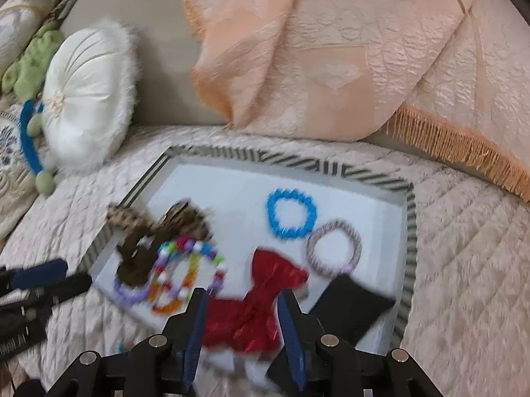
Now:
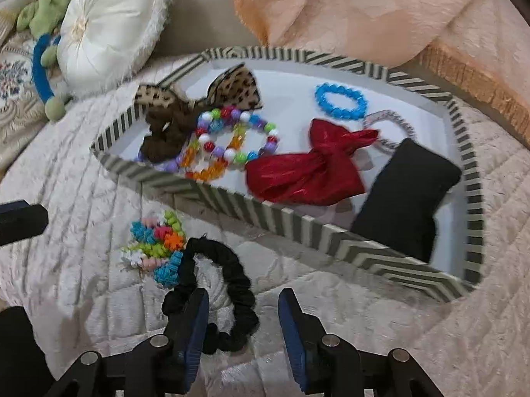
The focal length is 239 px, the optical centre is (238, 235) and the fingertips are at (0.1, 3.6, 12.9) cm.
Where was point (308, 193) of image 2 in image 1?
[243, 340]
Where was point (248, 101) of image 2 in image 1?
[199, 231]
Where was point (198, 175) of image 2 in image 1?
[161, 309]
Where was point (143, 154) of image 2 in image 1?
[119, 278]
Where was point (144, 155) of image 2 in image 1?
[119, 280]
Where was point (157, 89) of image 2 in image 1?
[124, 210]
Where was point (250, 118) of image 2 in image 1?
[202, 249]
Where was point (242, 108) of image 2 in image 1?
[195, 237]
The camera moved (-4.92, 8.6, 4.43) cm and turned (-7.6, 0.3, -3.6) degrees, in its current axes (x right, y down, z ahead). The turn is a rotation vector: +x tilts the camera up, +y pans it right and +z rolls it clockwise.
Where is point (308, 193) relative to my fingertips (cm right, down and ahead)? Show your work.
In image 1: (243, 340)
Lens distortion: too large to triangulate
Estimated depth: about 13.5 cm
Right of the camera = (x - centre x) * depth / focal length = (308 - 238) * 13.5 / 239 = 4.0 cm
Down from the camera = (y - centre y) * depth / focal length = (193 - 235) * 13.5 / 239 = -2.4 cm
From the fingertips = (right, down, depth) - fingertips = (4.0, -2.4, 13.5) - (0.1, 3.6, 12.9) = (3.9, -6.0, 0.6) cm
Would the fingertips close on that exact spot? no
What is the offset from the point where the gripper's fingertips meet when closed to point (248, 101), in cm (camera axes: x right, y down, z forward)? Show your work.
In image 1: (199, 231)
Lens distortion: too large to triangulate
Estimated depth: about 19.6 cm
Right of the camera: about 0.9 cm
Down from the camera: about -12.4 cm
From the fingertips = (right, down, depth) - fingertips = (0.9, -12.4, 19.6) - (0.1, 3.6, 12.9) = (0.8, -16.0, 6.7) cm
Would the fingertips close on that exact spot? no
